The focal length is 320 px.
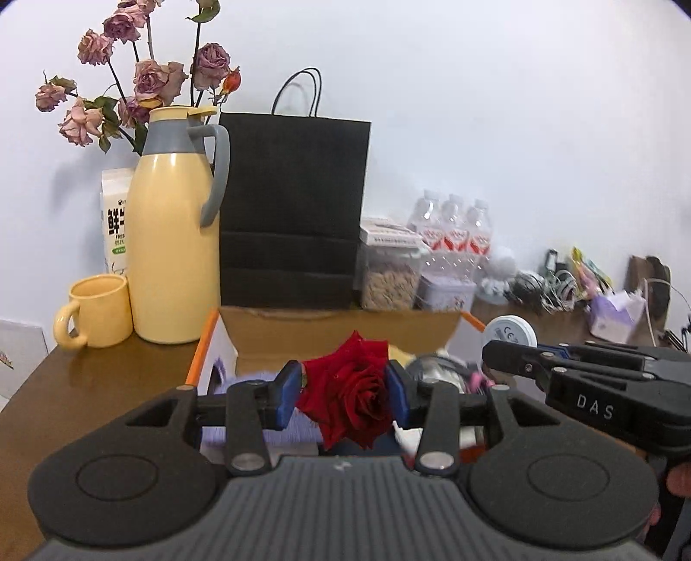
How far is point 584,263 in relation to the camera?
756mm

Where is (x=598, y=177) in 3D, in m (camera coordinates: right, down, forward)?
(0.777, -0.340, 0.712)

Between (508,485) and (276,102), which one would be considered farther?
(276,102)

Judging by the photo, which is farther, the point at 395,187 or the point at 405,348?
the point at 395,187

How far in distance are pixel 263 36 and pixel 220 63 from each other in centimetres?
22.8

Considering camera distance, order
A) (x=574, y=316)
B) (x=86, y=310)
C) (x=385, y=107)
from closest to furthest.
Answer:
(x=86, y=310), (x=385, y=107), (x=574, y=316)

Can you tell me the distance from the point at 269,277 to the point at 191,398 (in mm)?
469

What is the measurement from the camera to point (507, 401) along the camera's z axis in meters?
0.09

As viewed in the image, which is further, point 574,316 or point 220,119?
point 574,316

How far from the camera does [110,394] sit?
0.919 ft

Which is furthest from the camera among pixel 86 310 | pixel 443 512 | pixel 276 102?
pixel 276 102

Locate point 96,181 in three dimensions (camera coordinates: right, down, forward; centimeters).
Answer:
(-53.6, -23.1, 52.0)

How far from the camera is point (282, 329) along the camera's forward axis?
388 millimetres

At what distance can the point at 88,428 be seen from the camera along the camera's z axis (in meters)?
0.22

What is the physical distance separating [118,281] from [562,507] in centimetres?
52.6

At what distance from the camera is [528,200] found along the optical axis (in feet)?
2.31

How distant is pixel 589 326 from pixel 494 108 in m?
0.56

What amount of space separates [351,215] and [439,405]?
1.546 ft

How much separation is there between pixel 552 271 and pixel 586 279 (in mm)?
130

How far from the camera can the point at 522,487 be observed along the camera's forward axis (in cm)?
4.6

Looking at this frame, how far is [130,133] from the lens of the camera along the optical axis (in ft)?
1.36

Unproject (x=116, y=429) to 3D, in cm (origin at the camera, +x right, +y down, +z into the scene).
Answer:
(-5.7, 3.5, 6.0)

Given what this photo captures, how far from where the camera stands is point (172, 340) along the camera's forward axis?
39.4cm
